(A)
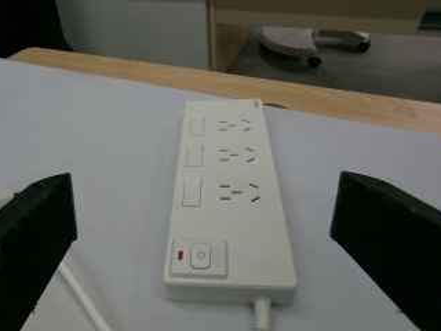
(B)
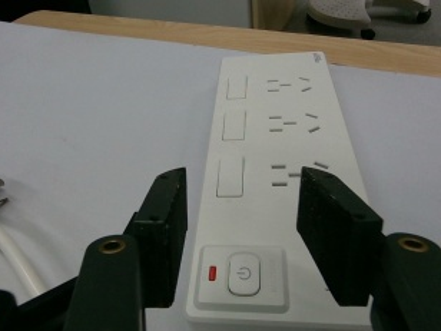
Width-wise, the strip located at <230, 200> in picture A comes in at 83 mm.
